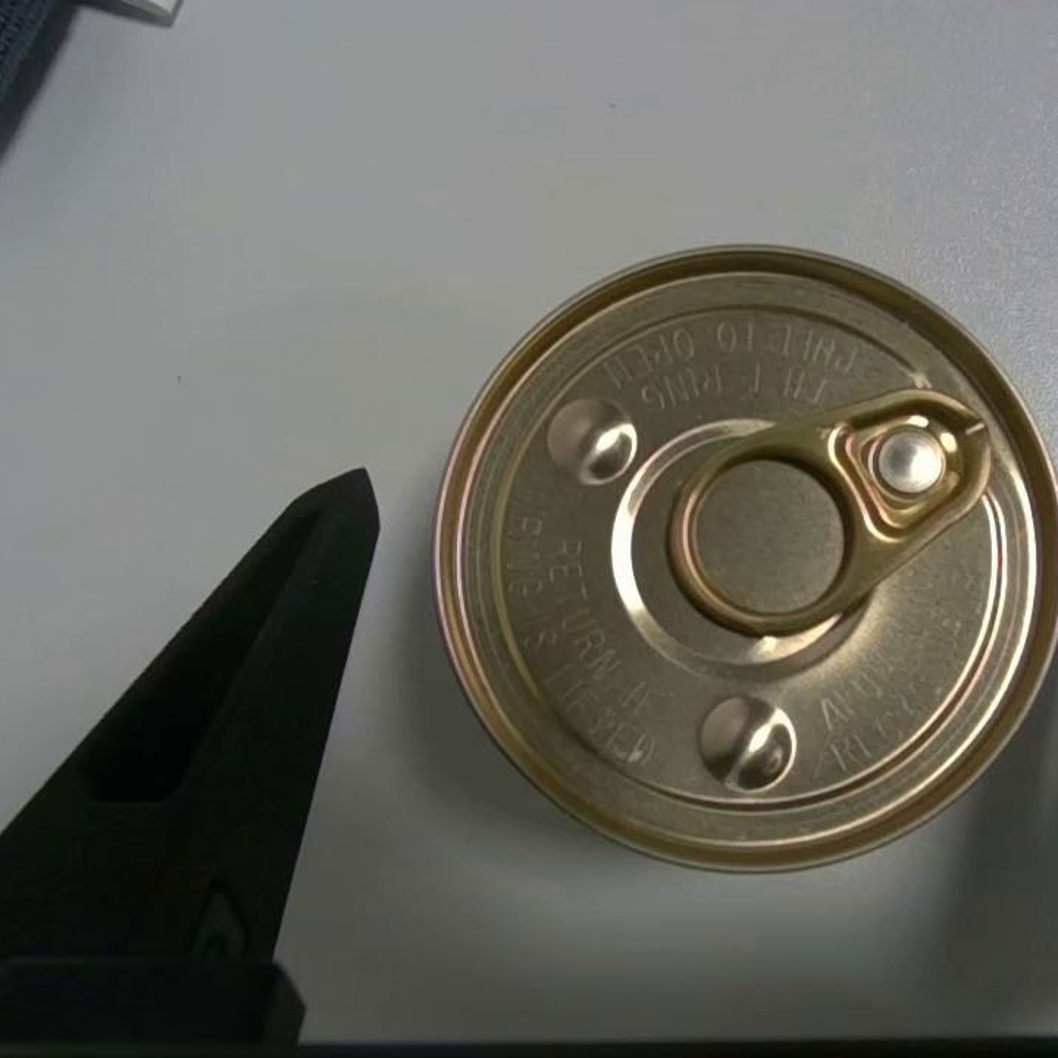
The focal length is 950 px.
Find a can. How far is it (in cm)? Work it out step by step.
Location: (748, 545)
Endpoints: (527, 335), (971, 780)
Size in the image = √((971 - 527)² + (780 - 335)²) = 629 px
Real size ≈ 7.0 cm
Depth = focal length × real size / size in the image = 950 × 7.0 / 629 = 10.6 cm
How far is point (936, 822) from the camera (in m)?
0.144
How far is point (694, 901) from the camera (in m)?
0.147
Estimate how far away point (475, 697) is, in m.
0.104
